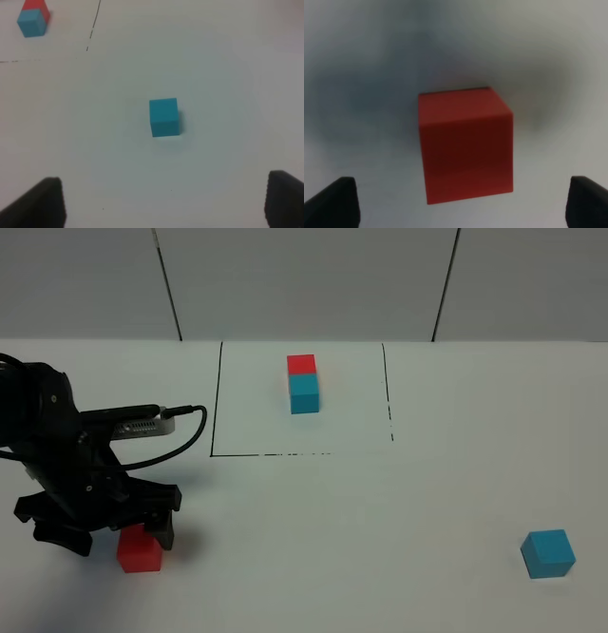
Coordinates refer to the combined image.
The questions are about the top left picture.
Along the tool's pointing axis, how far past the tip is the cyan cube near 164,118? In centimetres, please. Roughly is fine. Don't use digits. Twenty-seven centimetres
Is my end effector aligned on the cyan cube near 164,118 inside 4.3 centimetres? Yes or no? No
